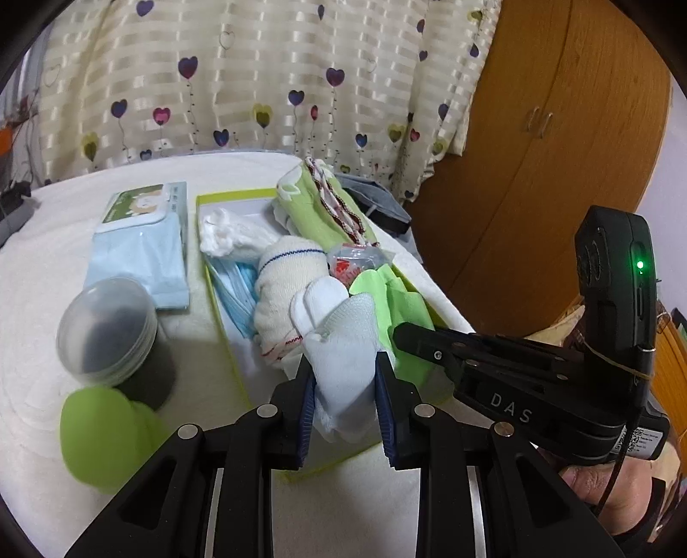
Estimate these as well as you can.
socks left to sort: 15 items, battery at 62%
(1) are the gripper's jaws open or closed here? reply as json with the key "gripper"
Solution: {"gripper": "open"}
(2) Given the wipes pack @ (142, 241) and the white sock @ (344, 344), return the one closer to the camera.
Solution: The white sock
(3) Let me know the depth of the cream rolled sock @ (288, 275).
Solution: 5.6 inches
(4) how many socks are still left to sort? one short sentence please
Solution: there are 15 items left to sort.
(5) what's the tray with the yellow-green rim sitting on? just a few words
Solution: a white cloth surface
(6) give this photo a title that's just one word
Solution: laundry
